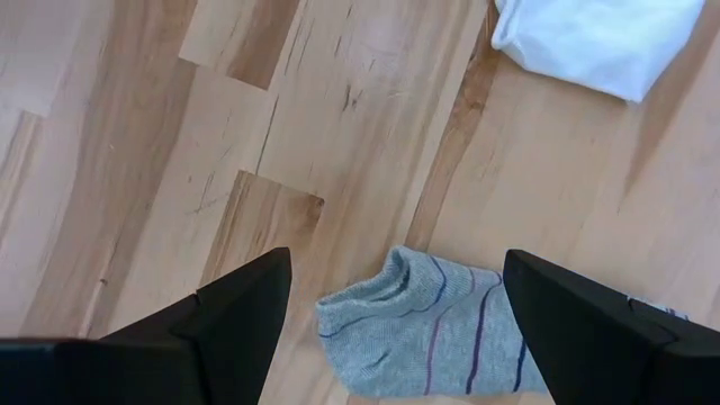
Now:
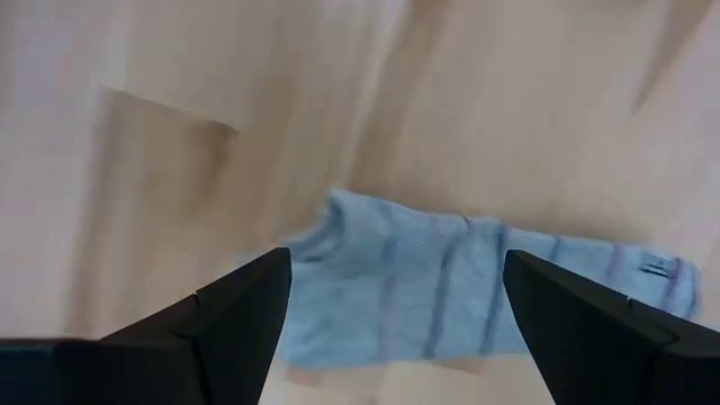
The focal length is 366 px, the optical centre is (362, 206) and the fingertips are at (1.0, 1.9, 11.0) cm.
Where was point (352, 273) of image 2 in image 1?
[409, 313]
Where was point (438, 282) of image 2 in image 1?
[477, 324]
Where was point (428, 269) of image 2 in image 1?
[469, 312]
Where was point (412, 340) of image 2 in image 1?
[455, 374]
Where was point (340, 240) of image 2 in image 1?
[400, 284]
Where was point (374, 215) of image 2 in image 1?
[426, 266]
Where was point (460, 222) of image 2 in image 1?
[494, 275]
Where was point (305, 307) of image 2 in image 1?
[370, 340]
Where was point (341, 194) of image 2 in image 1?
[402, 248]
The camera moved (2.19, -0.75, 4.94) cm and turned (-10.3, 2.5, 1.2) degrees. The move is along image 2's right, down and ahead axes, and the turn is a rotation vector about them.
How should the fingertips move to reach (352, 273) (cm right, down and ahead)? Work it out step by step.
Same point in image 1: (409, 313)
Lens distortion: small
Without the rotation = (409, 313) rotated by (10.3, -2.5, -1.2) degrees = (393, 243)
Parallax in x = 393 − 352 = 41 px
Pixels from centre = 393 − 362 = 31 px
Depth = (focal length × move right − pixels from centre × move ahead) ÷ parallax = (366 × 2.19 − 31 × 4.94) ÷ 41 = (801.54 − 153.14) ÷ 41 = 648.4 ÷ 41 = 15.8 cm
Right of the camera = (x − centre x) × depth ÷ focal length = (352 − 362) × 15.8 ÷ 366 = -0.4 cm
Down from the camera = (y − centre y) × depth ÷ focal length = (273 − 206) × 15.8 ÷ 366 = 2.9 cm
From the fingertips = (right, down, depth) − fingertips = (-0.4, 2.9, 15.8) − (1.0, 1.9, 11.0) = (-1.4, 1.0, 4.8) cm
Would the fingertips close on that exact spot? no
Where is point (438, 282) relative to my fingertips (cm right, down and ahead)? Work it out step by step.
Same point in image 1: (477, 324)
Lens distortion: small
Without the rotation = (477, 324) rotated by (10.3, -2.5, -1.2) degrees = (457, 252)
Parallax in y = 252 − 282 = -30 px
Pixels from centre = 252 − 206 = 46 px
Depth = (focal length × move down − pixels from centre × move ahead) ÷ parallax = (366 × (-0.75) − 46 × 4.94) ÷ (-30) = (-274.5 − 227.24) ÷ (-30) = -501.74 ÷ (-30) = 16.7 cm
Right of the camera = (x − centre x) × depth ÷ focal length = (438 − 362) × 16.7 ÷ 366 = 3.5 cm
Down from the camera = (y − centre y) × depth ÷ focal length = (282 − 206) × 16.7 ÷ 366 = 3.5 cm
From the fingertips = (right, down, depth) − fingertips = (3.5, 3.5, 16.7) − (1.0, 1.9, 11.0) = (2.5, 1.6, 5.7) cm
Would the fingertips close on that exact spot? no
